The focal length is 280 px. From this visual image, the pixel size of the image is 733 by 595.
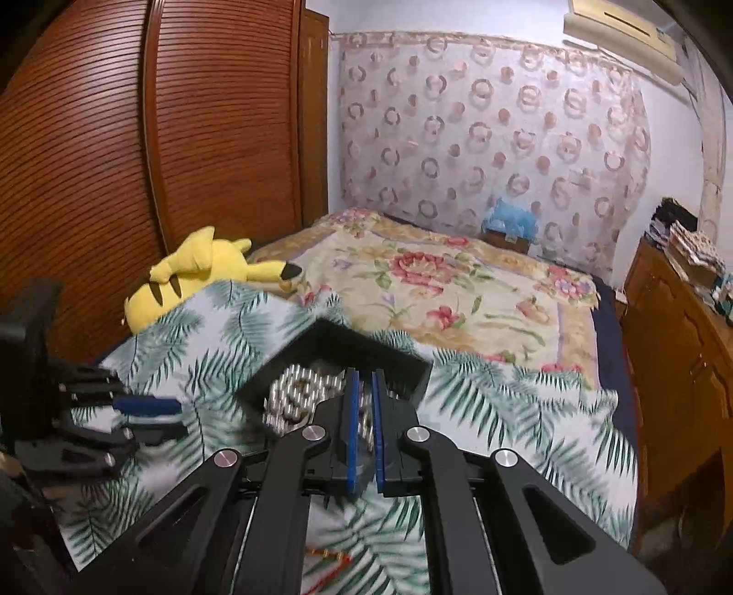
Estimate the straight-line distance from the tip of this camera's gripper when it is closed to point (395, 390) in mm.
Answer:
159

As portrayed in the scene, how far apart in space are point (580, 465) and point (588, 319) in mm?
916

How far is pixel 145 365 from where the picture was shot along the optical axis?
0.979ft

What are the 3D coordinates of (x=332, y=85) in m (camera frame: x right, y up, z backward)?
(-0.267, 1.808, -1.750)

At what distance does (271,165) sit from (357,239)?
53.0cm

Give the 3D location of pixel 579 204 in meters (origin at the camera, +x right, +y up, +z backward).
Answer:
(1.410, 0.684, -1.365)

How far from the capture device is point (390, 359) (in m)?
0.265

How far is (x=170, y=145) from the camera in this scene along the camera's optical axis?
654 millimetres

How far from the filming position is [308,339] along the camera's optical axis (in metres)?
0.285

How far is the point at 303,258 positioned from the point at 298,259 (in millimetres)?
18

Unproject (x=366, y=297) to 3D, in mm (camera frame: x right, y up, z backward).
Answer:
(4, 37, -914)

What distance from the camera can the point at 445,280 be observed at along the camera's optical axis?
3.361 feet

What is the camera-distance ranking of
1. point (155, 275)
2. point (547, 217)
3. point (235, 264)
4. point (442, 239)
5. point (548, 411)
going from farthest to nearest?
point (547, 217) → point (442, 239) → point (235, 264) → point (155, 275) → point (548, 411)

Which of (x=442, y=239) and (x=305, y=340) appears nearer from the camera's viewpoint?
(x=305, y=340)

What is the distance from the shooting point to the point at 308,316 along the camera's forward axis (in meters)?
0.384

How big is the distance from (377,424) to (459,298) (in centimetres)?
90.8

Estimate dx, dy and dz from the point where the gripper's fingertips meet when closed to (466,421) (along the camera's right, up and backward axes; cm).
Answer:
(9.9, -7.6, -12.3)

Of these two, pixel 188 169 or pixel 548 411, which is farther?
pixel 188 169

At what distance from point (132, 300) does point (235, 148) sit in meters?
0.713

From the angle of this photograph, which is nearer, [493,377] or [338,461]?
[338,461]

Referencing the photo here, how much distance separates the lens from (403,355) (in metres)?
0.254

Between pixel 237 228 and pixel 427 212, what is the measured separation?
1430 millimetres

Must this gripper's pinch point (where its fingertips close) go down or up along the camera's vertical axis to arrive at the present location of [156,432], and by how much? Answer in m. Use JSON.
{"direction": "down", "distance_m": 0.051}

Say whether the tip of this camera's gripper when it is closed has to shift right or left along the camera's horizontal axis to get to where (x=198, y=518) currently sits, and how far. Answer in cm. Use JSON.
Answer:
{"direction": "left", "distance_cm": 3.9}

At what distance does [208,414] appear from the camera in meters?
0.254

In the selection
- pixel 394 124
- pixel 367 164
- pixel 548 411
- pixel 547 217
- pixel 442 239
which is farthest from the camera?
pixel 367 164

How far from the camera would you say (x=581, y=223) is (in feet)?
4.626
